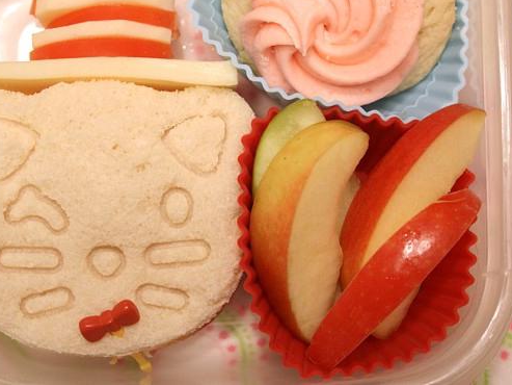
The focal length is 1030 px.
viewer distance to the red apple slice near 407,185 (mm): 264
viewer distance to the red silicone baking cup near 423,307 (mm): 281
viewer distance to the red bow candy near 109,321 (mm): 276
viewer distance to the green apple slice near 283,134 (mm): 274
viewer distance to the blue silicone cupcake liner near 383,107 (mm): 307
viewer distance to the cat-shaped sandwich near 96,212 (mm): 277
